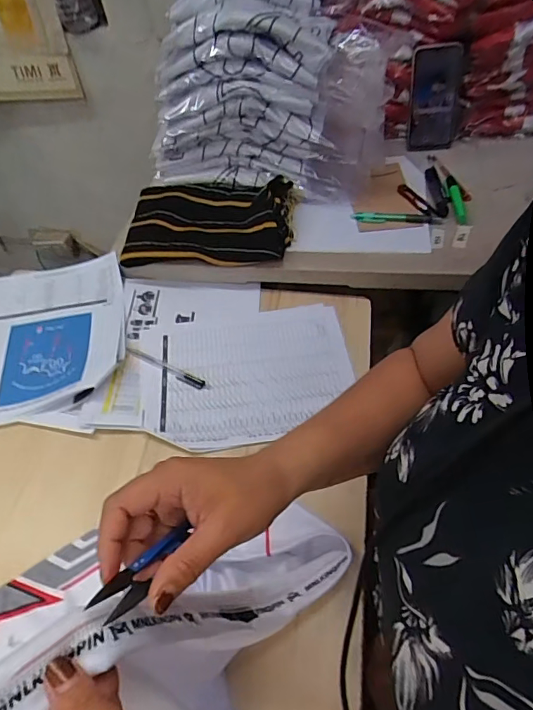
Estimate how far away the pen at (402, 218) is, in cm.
76.1
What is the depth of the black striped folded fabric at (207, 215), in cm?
76.1
